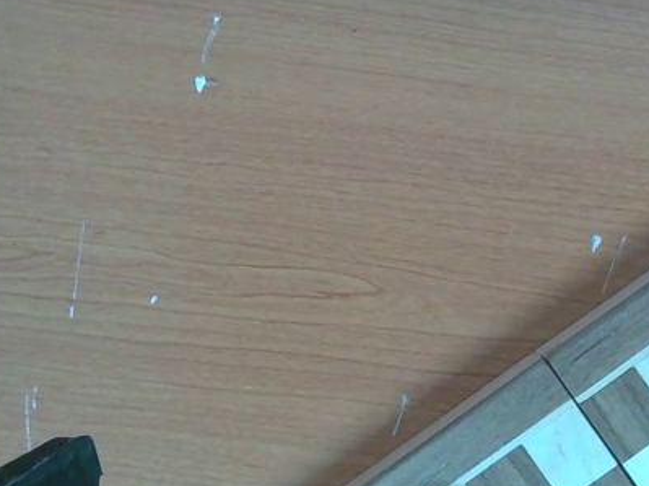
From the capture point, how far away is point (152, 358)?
0.310 metres

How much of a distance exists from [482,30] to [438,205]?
3.51 inches

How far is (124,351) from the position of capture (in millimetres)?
312

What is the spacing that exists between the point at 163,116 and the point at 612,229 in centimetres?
22.3

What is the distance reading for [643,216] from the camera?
0.288 metres

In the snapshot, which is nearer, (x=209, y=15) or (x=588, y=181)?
(x=588, y=181)

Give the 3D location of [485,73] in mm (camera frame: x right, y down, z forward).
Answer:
(78, -82, 303)

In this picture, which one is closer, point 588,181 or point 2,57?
point 588,181

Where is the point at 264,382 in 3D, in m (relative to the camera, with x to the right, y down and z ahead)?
(-0.028, 0.066, 0.303)

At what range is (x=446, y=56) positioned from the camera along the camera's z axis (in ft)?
1.003

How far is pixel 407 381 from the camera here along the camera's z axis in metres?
0.295

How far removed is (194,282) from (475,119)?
6.13 inches

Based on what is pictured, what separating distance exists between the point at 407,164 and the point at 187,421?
16.0 centimetres

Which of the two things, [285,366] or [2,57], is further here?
[2,57]

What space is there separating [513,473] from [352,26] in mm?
220

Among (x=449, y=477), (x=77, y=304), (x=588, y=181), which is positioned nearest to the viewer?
(x=449, y=477)

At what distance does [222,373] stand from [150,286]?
0.054 metres

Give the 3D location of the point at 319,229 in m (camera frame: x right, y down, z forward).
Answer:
(-0.002, -0.006, 0.306)

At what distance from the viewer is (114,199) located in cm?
31.9

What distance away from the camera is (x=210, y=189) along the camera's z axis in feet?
1.030

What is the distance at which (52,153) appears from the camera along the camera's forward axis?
325 millimetres

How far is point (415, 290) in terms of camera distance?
298mm

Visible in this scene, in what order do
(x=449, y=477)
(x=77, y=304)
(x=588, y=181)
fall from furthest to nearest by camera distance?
(x=77, y=304) → (x=588, y=181) → (x=449, y=477)
